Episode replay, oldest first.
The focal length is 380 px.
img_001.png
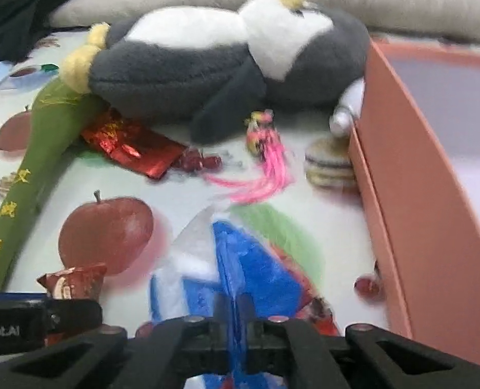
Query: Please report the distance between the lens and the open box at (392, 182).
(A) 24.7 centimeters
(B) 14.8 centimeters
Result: (A)
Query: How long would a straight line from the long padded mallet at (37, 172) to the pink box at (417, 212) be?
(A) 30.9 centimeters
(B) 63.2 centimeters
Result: (A)
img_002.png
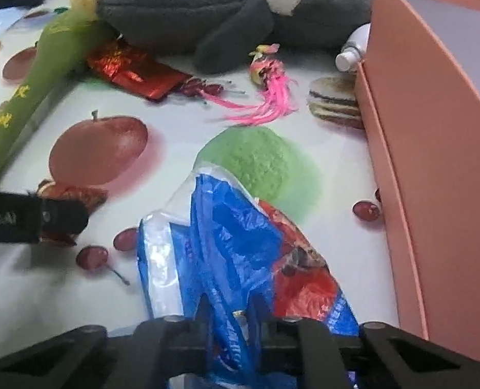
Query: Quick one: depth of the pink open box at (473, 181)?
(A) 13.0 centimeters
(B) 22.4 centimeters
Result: (A)
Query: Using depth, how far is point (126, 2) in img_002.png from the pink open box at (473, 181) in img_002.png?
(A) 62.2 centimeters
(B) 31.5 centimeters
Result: (B)
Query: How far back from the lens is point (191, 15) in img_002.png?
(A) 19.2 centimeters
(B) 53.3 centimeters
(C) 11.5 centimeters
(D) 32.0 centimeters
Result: (D)
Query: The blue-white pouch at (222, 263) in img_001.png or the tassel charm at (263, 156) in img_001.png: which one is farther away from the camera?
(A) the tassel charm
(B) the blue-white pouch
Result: (A)
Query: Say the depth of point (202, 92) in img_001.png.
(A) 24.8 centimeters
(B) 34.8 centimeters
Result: (B)
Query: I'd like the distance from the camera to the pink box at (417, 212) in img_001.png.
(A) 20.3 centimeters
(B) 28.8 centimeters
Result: (A)
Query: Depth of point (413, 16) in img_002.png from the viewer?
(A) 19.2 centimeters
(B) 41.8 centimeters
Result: (A)
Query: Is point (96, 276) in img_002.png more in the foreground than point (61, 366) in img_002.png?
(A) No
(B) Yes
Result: (A)
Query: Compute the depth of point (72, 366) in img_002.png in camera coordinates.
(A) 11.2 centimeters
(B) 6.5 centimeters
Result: (B)
